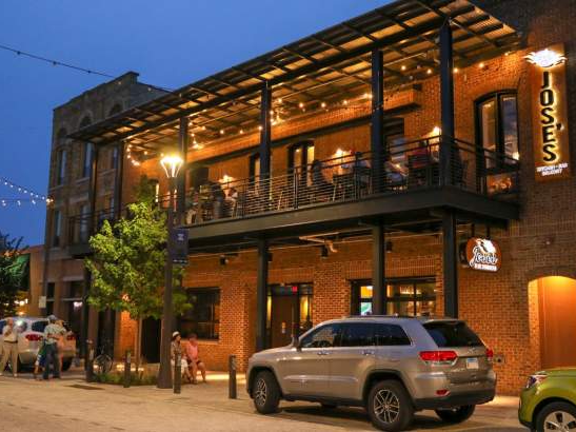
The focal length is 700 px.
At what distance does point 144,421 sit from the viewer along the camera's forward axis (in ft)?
37.0

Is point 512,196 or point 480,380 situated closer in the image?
point 480,380

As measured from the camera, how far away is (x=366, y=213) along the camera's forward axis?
1550cm

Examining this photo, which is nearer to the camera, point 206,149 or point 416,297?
point 416,297

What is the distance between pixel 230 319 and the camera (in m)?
23.9

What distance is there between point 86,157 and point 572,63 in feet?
78.7

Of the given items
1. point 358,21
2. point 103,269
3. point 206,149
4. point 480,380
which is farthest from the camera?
point 206,149

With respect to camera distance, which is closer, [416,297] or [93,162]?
[416,297]

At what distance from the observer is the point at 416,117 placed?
1933cm

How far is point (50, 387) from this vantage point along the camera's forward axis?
1720 centimetres

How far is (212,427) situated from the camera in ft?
35.9

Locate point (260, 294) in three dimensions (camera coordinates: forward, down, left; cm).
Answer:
(1846, 207, 72)

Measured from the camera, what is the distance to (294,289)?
2265 cm

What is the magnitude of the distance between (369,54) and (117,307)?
31.0ft

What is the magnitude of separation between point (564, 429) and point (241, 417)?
18.4ft

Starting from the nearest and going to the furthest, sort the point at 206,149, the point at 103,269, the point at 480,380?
1. the point at 480,380
2. the point at 103,269
3. the point at 206,149

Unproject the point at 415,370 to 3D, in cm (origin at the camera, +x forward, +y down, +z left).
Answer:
(1065, 234, -193)

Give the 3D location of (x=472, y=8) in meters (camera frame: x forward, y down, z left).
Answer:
(15.38, -4.52, -4.03)

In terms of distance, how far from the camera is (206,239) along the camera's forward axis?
66.3ft

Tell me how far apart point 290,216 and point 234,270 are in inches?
295

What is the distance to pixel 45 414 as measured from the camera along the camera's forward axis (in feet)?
39.0

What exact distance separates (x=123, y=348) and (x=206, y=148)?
9.16m

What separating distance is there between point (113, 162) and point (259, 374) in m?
20.4
